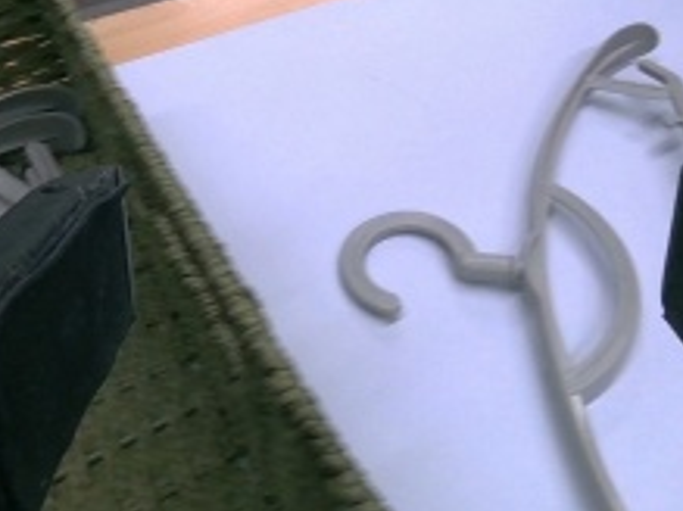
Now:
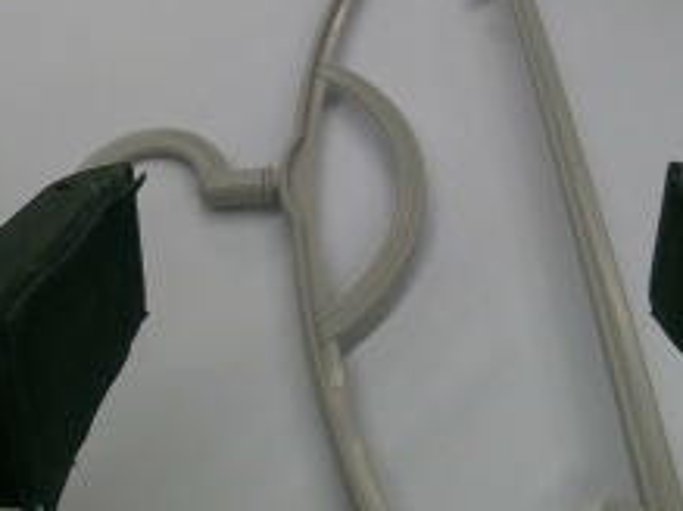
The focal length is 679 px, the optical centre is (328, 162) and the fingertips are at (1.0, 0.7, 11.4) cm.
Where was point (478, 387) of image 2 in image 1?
out of view
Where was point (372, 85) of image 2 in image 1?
[587, 203]
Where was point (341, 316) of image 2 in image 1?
[583, 377]
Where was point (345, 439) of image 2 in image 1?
[594, 468]
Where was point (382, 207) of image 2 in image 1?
[599, 298]
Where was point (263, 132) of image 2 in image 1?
[496, 228]
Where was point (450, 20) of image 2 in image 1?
[637, 162]
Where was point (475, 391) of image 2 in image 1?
out of view
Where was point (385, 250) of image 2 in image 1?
[612, 332]
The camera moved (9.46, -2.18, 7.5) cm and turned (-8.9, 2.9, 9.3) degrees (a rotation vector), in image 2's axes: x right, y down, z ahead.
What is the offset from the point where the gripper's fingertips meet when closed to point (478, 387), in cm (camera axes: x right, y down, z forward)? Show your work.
Same point in image 1: out of view, so can't triangulate
Estimated depth ≈ 20.6 cm
Right of the camera = (x − centre x) × depth ÷ focal length = (478 − 328) × 20.6 ÷ 679 = 4.6 cm
Down from the camera = (y − centre y) × depth ÷ focal length = (387 − 162) × 20.6 ÷ 679 = 6.8 cm
From the fingertips = (right, down, depth) − fingertips = (4.6, 6.8, 20.6) − (1.0, 0.7, 11.4) = (3.6, 6.1, 9.2) cm
Is that point where the fingertips would close? no
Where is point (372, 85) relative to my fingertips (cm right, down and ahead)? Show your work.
Same point in image 1: (587, 203)
Lens distortion: small
Corrected for the turn = (587, 203) rotated by (8.9, -2.9, -9.3) degrees = (545, 59)
Shift in x = 545 − 372 = 173 px
Pixels from centre = 545 − 328 = 217 px
Depth = (focal length × move right − pixels from centre × move ahead) ÷ shift = (679 × 9.46 − 217 × 7.5) ÷ 173 = (6423.34 − 1627.5) ÷ 173 = 4795.84 ÷ 173 = 27.7 cm
Right of the camera = (x − centre x) × depth ÷ focal length = (372 − 328) × 27.7 ÷ 679 = 1.8 cm
Down from the camera = (y − centre y) × depth ÷ focal length = (85 − 162) × 27.7 ÷ 679 = -3.1 cm
From the fingertips = (right, down, depth) − fingertips = (1.8, -3.1, 27.7) − (1.0, 0.7, 11.4) = (0.8, -3.8, 16.3) cm
Is that point where the fingertips would close? no
